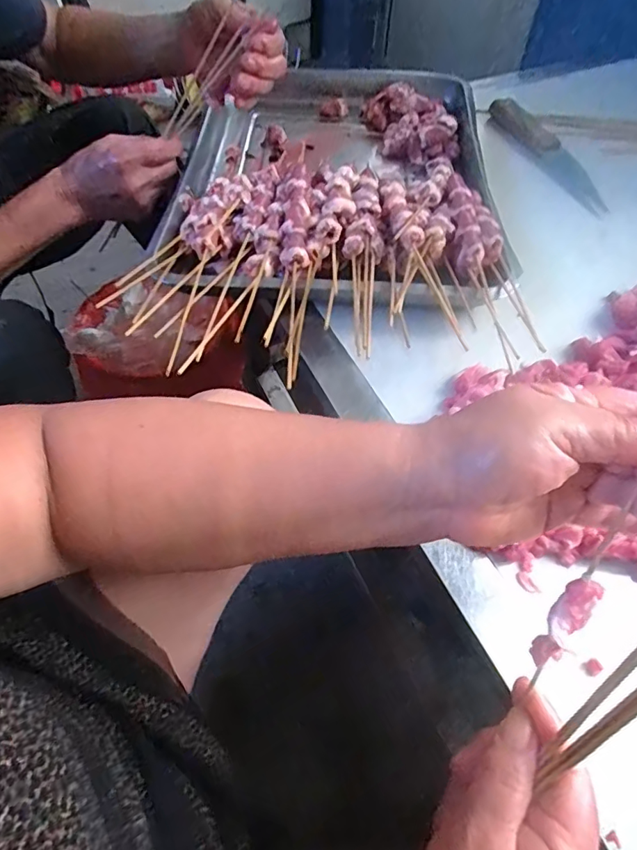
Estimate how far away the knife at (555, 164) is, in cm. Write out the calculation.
Edge pixels: (494, 101), (608, 211)
True span parallel to the image plane ~ 19.3 cm
Span in pixels = sqrt((608 - 494)**2 + (211 - 101)**2) = 158 px
Focal length ~ 490 px
Depth = focal length * true span / span in pixels = 490 * 19.3 / 158 = 59.9 cm
